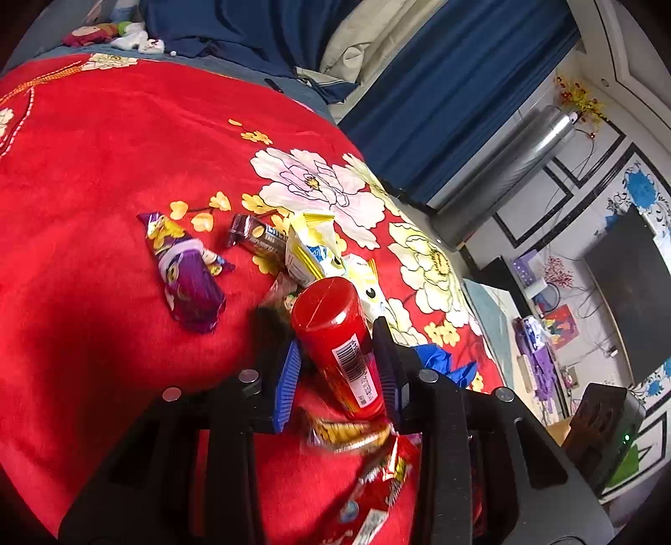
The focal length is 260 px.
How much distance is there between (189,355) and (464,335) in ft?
0.94

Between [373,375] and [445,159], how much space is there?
2166 millimetres

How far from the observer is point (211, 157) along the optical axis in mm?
203

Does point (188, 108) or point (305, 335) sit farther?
point (188, 108)

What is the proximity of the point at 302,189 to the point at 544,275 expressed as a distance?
7.099ft

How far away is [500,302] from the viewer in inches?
39.58

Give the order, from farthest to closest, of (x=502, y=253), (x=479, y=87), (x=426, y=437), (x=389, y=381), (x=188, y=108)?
(x=502, y=253) > (x=479, y=87) > (x=188, y=108) > (x=389, y=381) > (x=426, y=437)

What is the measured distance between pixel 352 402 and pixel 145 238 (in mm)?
145

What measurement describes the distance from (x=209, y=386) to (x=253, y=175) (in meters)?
0.19

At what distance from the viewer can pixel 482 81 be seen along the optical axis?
1.30 meters

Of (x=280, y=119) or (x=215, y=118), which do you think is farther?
(x=280, y=119)

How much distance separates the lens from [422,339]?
246mm

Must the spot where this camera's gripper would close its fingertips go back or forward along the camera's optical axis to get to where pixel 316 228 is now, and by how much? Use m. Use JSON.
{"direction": "forward", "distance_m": 0.041}

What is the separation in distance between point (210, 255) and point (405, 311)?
0.644 ft

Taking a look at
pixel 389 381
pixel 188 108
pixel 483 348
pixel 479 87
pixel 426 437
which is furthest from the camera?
pixel 479 87

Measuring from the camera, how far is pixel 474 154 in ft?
6.08

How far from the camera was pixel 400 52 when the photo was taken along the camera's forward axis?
1.18 meters

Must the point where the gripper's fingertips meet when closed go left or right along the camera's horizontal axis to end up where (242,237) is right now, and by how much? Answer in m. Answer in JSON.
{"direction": "left", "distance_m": 0.057}

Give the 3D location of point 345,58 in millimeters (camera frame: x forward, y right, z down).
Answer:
(1056, 55, -1128)

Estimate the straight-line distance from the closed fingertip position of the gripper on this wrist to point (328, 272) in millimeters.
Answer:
48

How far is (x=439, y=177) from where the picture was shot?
79.22 inches

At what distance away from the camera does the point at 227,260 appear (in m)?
0.16

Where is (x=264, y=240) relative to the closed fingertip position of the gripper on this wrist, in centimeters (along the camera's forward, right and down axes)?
(3.3, -4.6, -5.2)

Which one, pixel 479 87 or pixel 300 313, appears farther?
pixel 479 87

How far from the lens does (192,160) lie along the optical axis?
18.4cm

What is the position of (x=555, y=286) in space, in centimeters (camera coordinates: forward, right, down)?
(154.3, 179.6, 16.1)

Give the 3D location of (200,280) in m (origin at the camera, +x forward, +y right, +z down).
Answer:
(0.102, -0.059, 0.006)
